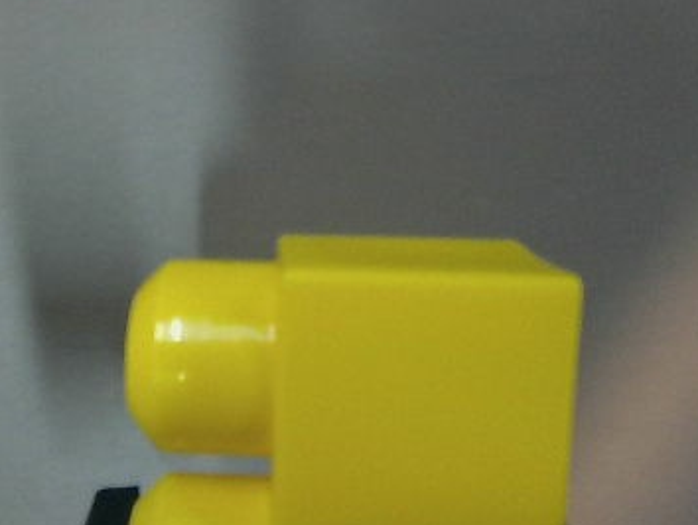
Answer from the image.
Find the depth of the spot at x=50, y=60. Give it in cm. Number only.
18.3
Depth of the spot at x=488, y=172 from the viewer, in cm? Number only.
19.5
What's the z-distance of the spot at x=267, y=202 from the camera, in cm? Number only.
19.2
Estimate the distance between the camera and the spot at x=34, y=393. Give it in cm. Number only.
19.6
Taking 40 centimeters as the threshold, is the spot at x=653, y=196 beyond it from the camera?
No
Tell me how far into the scene the spot at x=69, y=137 sits, measured from the camera. Give it in cm. Number only.
18.6
